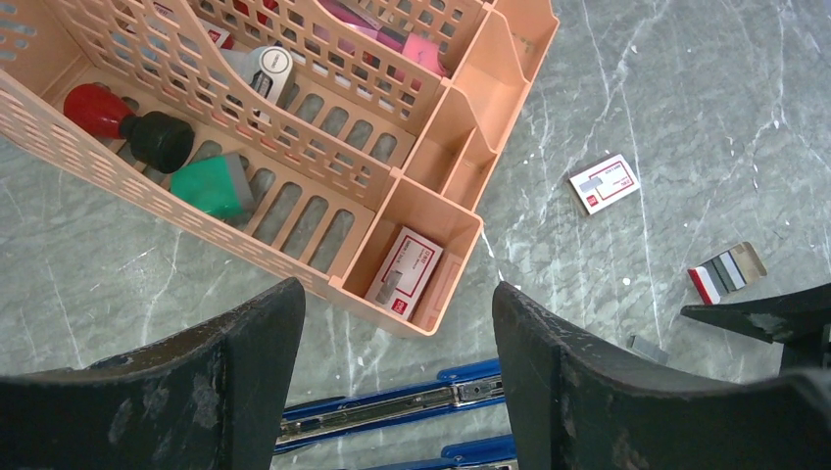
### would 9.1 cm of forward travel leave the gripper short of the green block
Yes

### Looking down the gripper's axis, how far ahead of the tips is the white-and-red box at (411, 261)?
11.4 cm

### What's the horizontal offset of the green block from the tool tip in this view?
14.3 cm to the left

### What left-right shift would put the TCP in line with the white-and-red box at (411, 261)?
0.2 cm to the right

